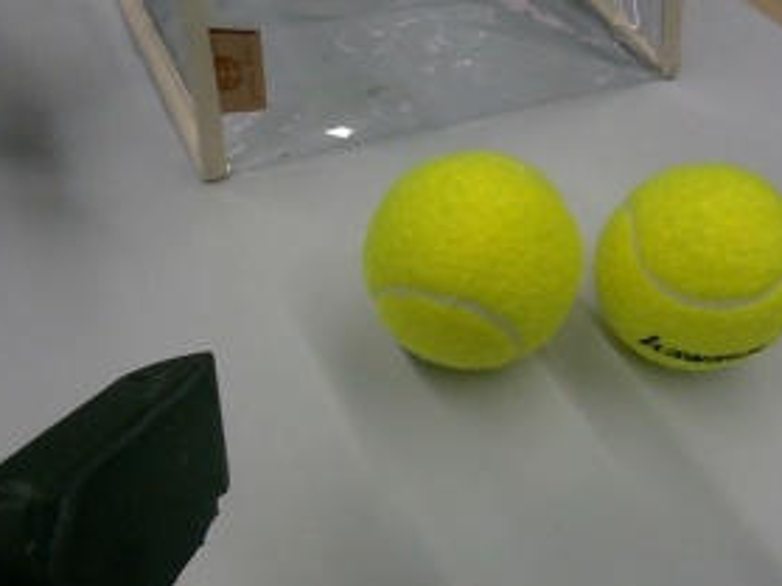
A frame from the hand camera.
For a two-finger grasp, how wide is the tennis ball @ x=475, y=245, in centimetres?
I'd say 6.1cm.
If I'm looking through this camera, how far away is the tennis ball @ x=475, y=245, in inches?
Close to 6.3in.
